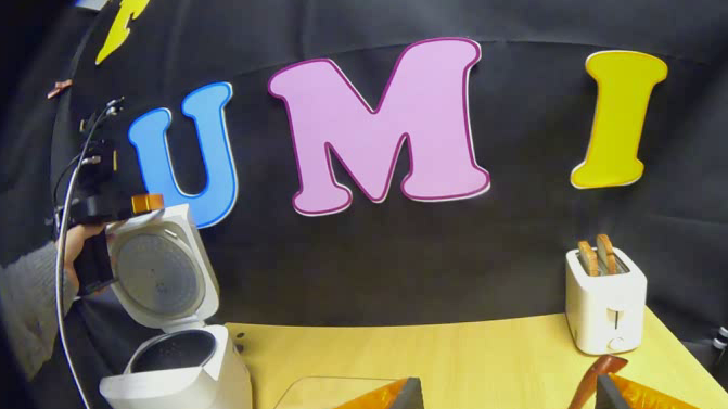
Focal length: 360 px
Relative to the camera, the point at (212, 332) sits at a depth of 56.8 centimetres.
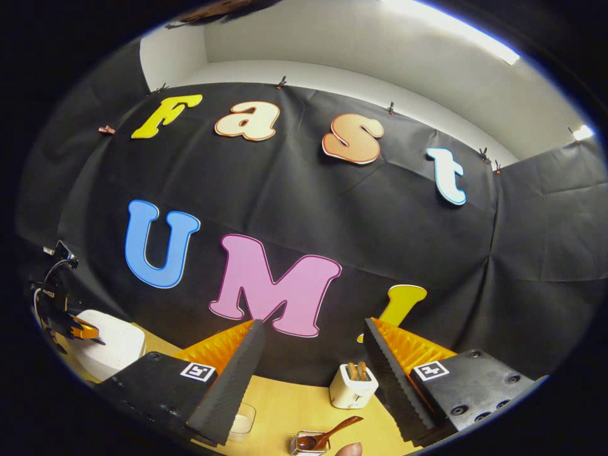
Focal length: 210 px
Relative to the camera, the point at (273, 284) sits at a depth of 55.7 centimetres.
